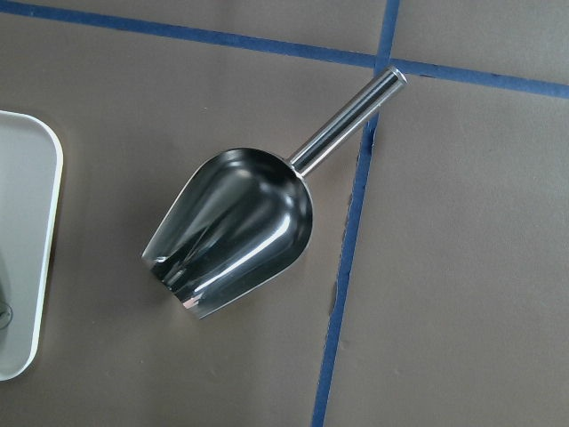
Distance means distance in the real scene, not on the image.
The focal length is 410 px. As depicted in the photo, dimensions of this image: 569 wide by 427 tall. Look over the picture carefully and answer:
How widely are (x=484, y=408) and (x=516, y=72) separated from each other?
0.270 meters

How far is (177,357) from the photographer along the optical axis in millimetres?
346

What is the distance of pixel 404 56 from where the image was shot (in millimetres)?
322

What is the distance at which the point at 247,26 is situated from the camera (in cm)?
32.6

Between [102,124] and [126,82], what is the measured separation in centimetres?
4.0

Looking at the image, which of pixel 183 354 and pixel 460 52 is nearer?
pixel 460 52

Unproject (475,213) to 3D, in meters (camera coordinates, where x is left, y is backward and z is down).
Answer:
(-0.150, -0.326, 0.001)

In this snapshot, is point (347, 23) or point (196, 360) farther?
point (196, 360)

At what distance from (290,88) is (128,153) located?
5.60 inches

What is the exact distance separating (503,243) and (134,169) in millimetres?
304

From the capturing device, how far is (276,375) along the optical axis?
0.343 metres

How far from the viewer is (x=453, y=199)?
0.326 m

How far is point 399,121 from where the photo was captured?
325 mm

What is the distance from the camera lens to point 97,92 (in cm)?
33.6

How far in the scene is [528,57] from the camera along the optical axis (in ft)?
1.039

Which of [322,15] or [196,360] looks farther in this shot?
[196,360]

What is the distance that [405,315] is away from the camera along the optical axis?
13.16 inches

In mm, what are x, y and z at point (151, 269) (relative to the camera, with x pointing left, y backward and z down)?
(107, -329, 45)

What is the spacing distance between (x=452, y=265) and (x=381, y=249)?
5.7 cm

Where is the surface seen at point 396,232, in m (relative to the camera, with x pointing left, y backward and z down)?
(-0.089, -0.330, 0.016)
